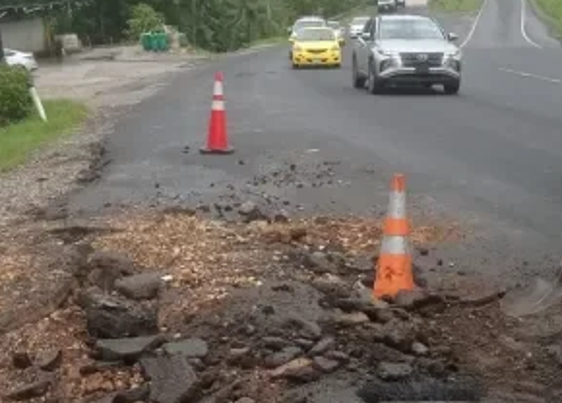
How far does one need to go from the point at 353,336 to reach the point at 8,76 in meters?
15.5

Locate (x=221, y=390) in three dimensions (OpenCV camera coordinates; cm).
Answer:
(-28, 89, 523)

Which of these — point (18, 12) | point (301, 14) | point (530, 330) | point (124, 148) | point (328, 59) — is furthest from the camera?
point (301, 14)

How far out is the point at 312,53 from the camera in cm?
3304

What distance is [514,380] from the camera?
5.30 meters

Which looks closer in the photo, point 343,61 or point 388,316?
point 388,316

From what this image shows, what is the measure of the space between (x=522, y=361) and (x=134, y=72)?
32.5 metres

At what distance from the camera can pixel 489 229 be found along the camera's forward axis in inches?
352

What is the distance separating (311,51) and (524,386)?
28.3 metres

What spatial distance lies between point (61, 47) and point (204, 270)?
48.2 meters

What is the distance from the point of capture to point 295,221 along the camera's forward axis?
30.3ft

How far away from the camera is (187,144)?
48.5 ft

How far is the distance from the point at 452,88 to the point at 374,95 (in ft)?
5.15

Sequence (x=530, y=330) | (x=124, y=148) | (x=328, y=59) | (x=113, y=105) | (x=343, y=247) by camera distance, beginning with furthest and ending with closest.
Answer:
(x=328, y=59) > (x=113, y=105) > (x=124, y=148) > (x=343, y=247) > (x=530, y=330)

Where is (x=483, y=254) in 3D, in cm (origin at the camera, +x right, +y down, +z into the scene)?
(150, 39, 813)

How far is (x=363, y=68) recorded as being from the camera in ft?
80.2

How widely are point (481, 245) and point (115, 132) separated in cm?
983

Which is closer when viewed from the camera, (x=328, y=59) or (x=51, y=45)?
(x=328, y=59)

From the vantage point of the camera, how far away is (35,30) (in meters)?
55.2

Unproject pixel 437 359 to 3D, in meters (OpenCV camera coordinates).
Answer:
(0.79, 0.80, 5.55)

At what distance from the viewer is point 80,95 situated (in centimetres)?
2803

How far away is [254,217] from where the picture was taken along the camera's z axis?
9.24 m
